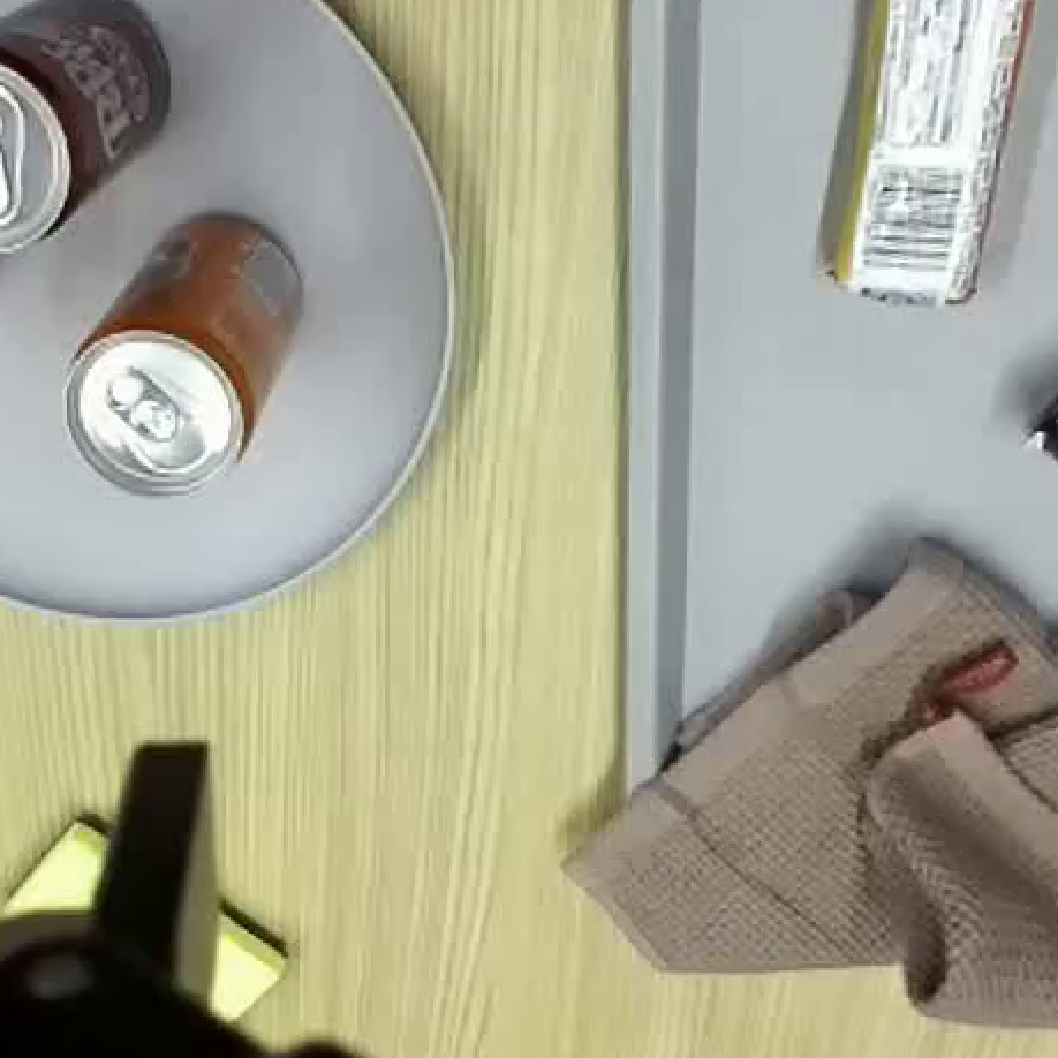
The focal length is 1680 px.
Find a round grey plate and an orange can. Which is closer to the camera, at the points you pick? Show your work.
Round grey plate: at (291, 141), depth ≈ 54.9 cm
Orange can: at (178, 360), depth ≈ 48.3 cm
Compare the depths: 48.3 < 54.9
Answer: orange can
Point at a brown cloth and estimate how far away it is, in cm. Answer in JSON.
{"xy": [731, 874], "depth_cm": 63.7}
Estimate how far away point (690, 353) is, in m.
0.56
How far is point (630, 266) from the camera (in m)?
0.54
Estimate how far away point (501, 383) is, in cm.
58.4
